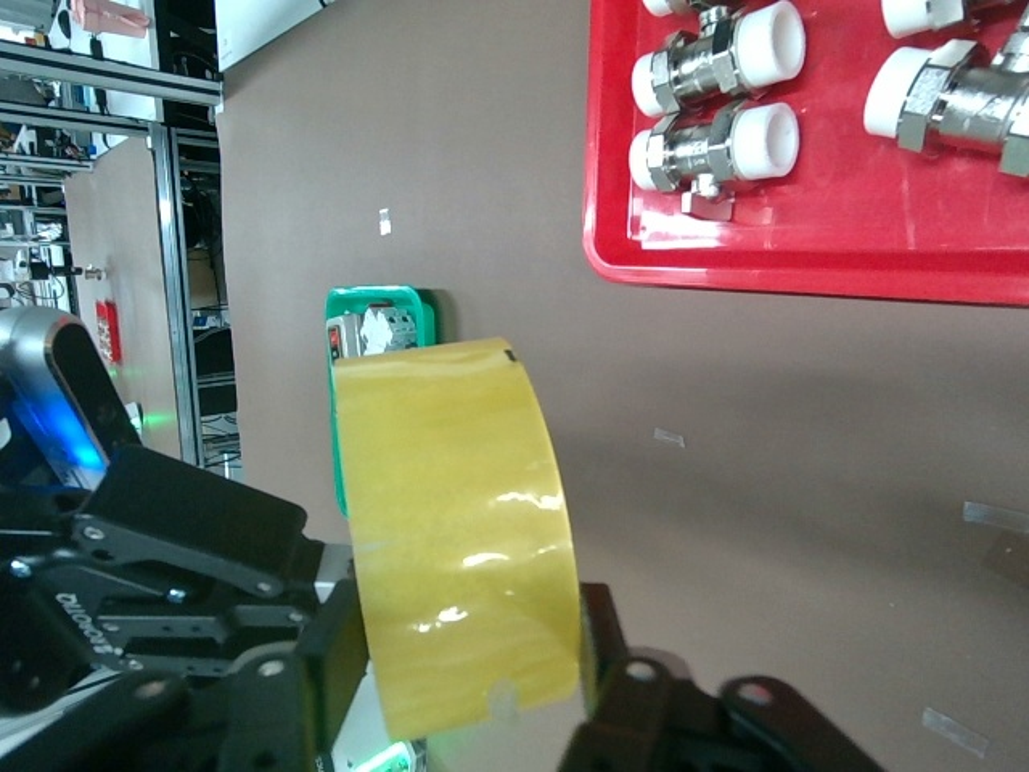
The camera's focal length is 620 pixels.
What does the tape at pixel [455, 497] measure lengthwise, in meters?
0.095 m
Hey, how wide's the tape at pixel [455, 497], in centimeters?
4.9 cm
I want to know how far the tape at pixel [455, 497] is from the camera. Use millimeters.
145 mm
